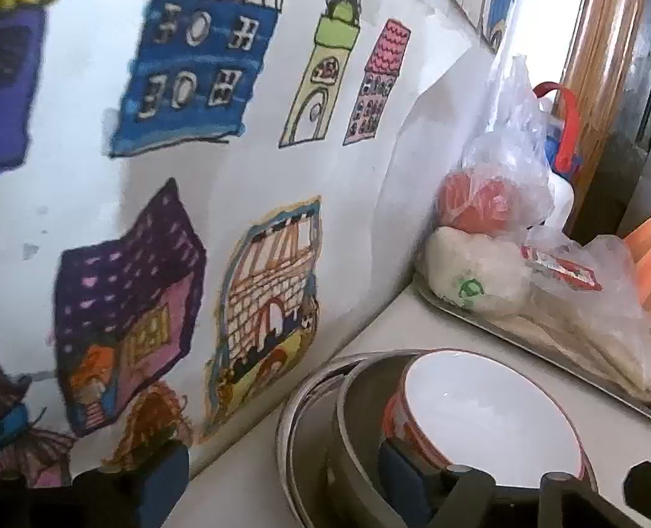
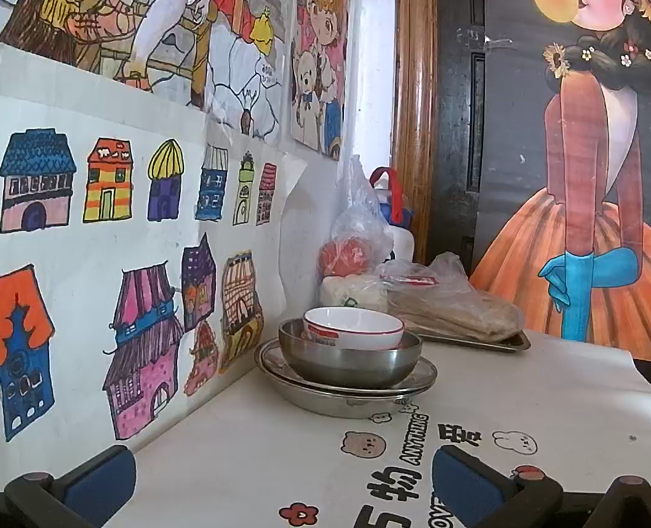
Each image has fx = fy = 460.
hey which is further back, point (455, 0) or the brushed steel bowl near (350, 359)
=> Point (455, 0) is more distant.
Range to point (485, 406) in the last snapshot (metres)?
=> I'd estimate 0.412 m.
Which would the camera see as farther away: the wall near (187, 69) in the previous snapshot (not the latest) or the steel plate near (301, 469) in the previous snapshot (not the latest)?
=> The steel plate.
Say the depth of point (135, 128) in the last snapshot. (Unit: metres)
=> It's 0.251 m away.
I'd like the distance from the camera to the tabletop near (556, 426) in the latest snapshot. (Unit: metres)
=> I'd estimate 0.378 m.
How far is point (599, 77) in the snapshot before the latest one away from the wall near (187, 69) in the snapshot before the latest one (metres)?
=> Straight line: 0.532 m.
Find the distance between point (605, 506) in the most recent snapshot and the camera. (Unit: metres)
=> 0.071 m or so.
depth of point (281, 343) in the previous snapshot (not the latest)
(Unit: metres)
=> Depth: 0.211 m.
